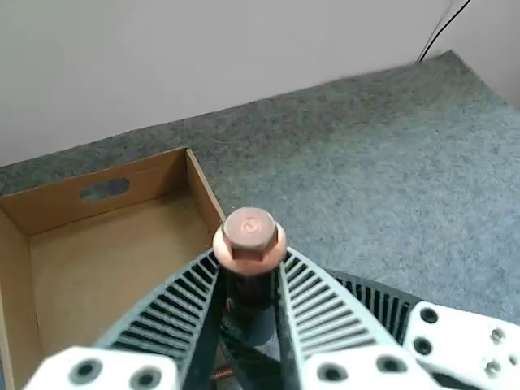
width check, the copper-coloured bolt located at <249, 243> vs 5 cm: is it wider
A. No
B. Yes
A.

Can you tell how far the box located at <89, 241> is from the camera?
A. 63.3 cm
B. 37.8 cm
B.

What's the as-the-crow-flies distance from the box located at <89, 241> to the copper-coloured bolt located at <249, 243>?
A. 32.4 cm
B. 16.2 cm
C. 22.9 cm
A.

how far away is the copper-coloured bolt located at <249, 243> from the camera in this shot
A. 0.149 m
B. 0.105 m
B.

